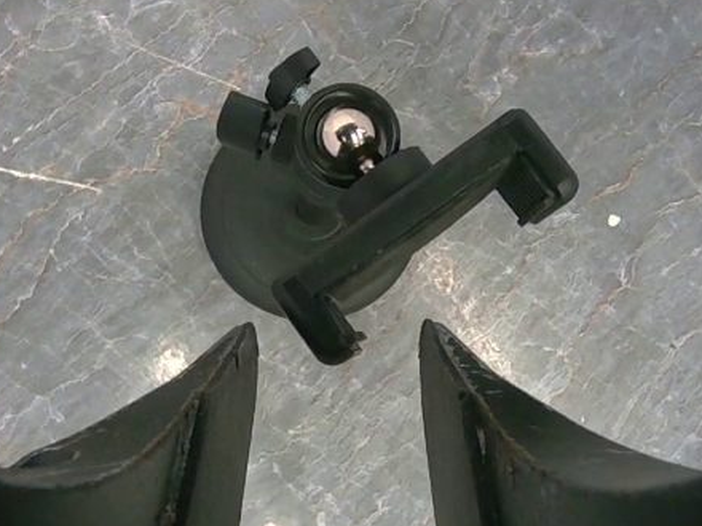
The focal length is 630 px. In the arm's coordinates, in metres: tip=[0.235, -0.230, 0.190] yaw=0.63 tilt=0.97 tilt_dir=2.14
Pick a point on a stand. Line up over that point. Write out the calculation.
Stand: at (351, 220)
Going straight down, the gripper lands at: (338, 340)
Gap right in the picture ≈ 0.003 m
Gap up in the picture ≈ 0.028 m
Picture right, in the arm's axes = (cos(yaw), sin(yaw)) = (cos(0.63), sin(0.63)) = (0.808, 0.589)
Picture up, in the arm's axes = (-sin(yaw), cos(yaw)) = (-0.589, 0.808)
Move = gap right × picture right + gap up × picture up = 0.003 × (0.808, 0.589) + 0.028 × (-0.589, 0.808) = (-0.014, 0.024) m
New position = tip + move = (0.235, -0.230) + (-0.014, 0.024) = (0.221, -0.206) m
Distance to move = √((-0.014)² + 0.024²) = 0.028 m
Lined up already (within 0.02 m)? 0.028 ≥ 0.02, so no
